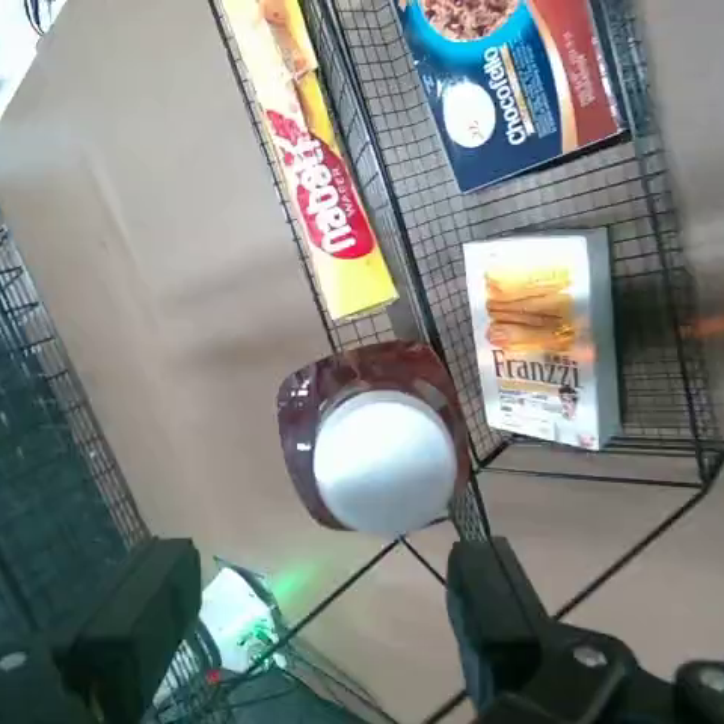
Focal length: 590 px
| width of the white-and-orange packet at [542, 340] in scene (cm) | 10 |
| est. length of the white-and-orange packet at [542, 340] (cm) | 16 |
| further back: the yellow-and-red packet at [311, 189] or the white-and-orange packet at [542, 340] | white-and-orange packet |
